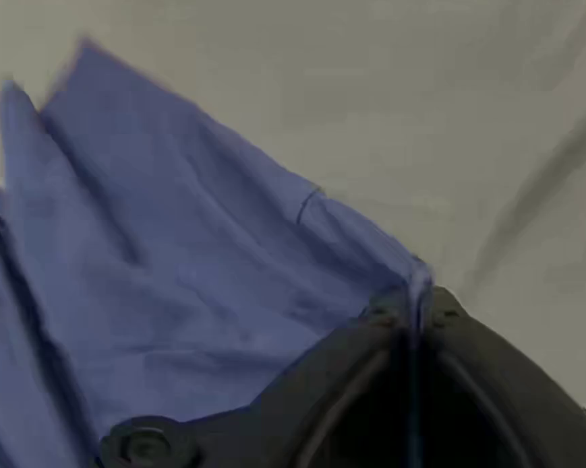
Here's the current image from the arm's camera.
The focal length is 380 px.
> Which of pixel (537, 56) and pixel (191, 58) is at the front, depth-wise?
Pixel (537, 56)
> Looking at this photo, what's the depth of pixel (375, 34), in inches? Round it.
7 inches
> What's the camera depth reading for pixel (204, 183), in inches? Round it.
9 inches
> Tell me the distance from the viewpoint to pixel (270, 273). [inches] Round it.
8 inches
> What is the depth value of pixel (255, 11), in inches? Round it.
8 inches
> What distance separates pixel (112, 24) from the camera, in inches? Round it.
9 inches
